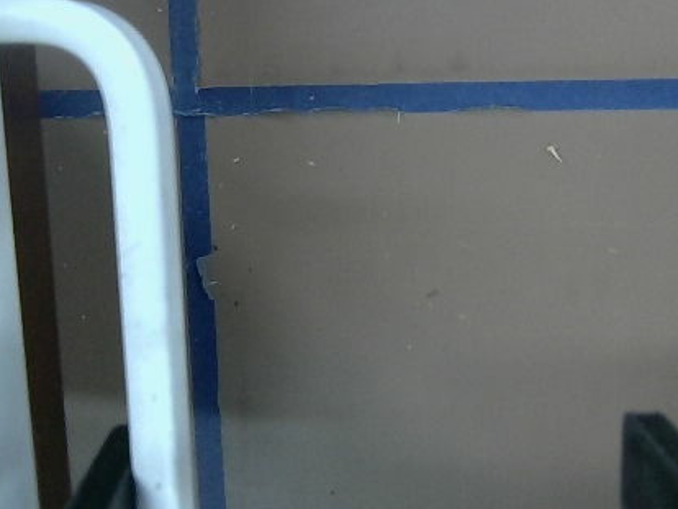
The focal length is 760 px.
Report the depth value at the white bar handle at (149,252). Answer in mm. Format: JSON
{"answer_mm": 121}

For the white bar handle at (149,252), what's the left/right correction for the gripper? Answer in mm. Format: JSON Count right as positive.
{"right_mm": -41}

